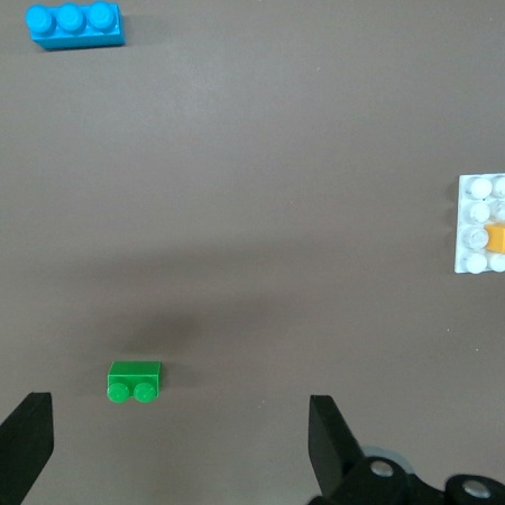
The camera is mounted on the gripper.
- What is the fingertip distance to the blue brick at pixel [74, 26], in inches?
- About 16.6 in
